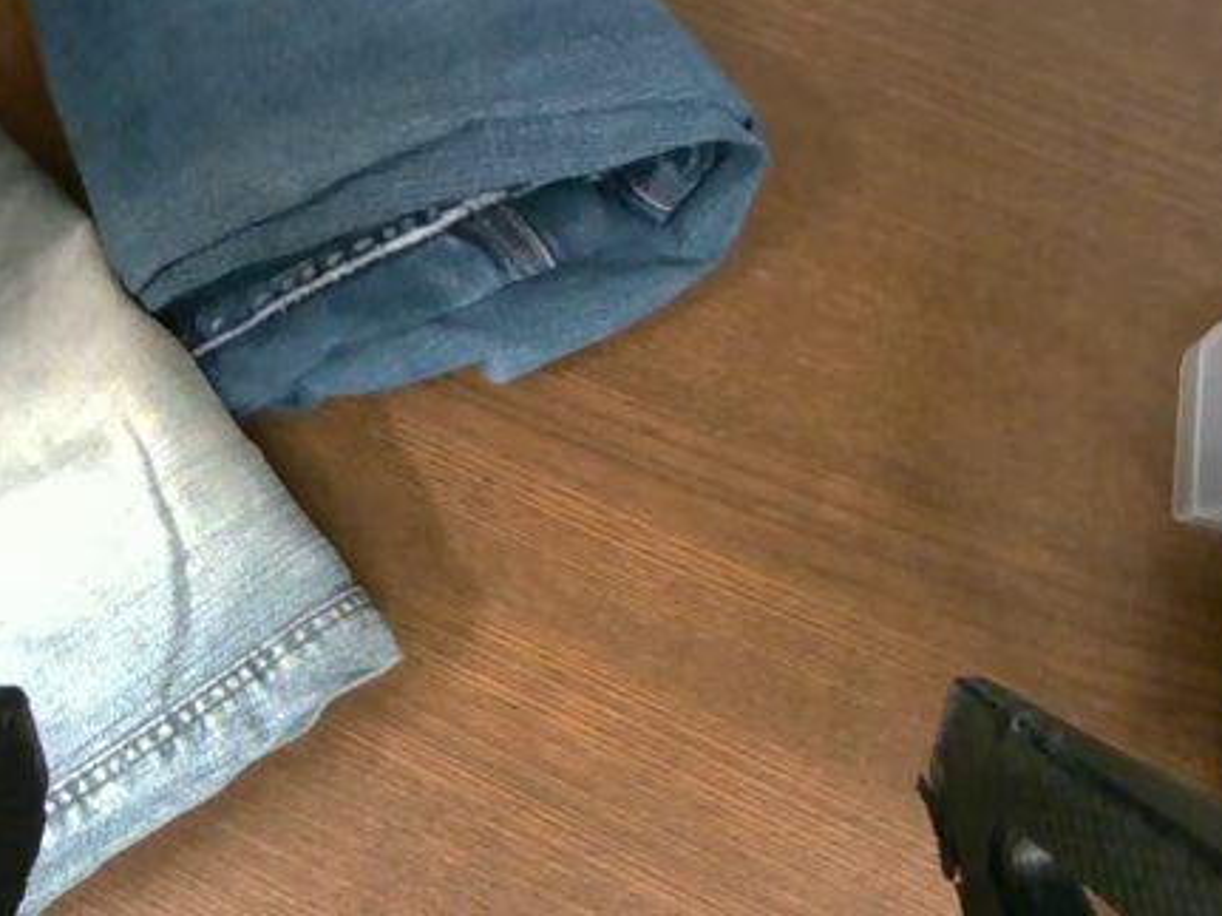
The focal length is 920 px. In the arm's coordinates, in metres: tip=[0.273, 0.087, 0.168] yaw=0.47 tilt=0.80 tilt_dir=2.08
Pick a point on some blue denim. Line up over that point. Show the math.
Blue denim: pixel (415, 134)
Going straight down, the gripper lands at: (508, 733)
Gap right in the image: about -0.026 m
Gap up in the image: about 0.154 m
Image right, in the arm's axes = (cos(yaw), sin(yaw)) = (cos(0.47), sin(0.47)) = (0.892, 0.453)
Image up, in the arm's axes = (-sin(yaw), cos(yaw)) = (-0.453, 0.892)
Move = gap right * image right + gap up * image up = -0.026 * (0.892, 0.453) + 0.154 * (-0.453, 0.892) = (-0.093, 0.126) m
Target = tip + move = (0.273, 0.087) + (-0.093, 0.126) = (0.180, 0.213) m
Distance to move = sqrt((-0.093)^2 + 0.126^2) = 0.157 m
Lined up before moving (within 0.02 m)? 0.157 >= 0.02, so no
